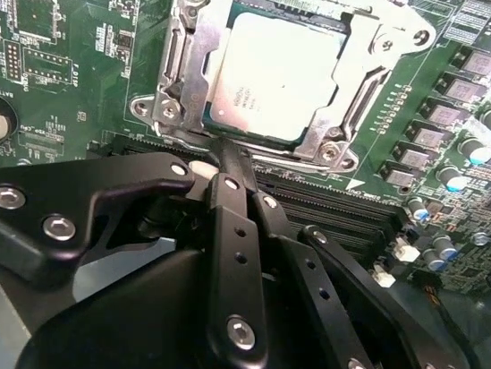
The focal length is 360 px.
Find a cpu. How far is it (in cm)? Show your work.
Position in the image: (281, 73)
Edge pixels: (260, 135), (290, 22)
Span in pixels = sqrt((290 - 260)**2 + (135 - 22)**2) = 117 px
Physical span ~ 4.4 cm
Depth = focal length * physical span / span in pixels = 360 * 4.4 / 117 = 13.5 cm
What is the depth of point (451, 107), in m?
0.13
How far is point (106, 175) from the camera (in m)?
0.09
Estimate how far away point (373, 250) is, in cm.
18.0
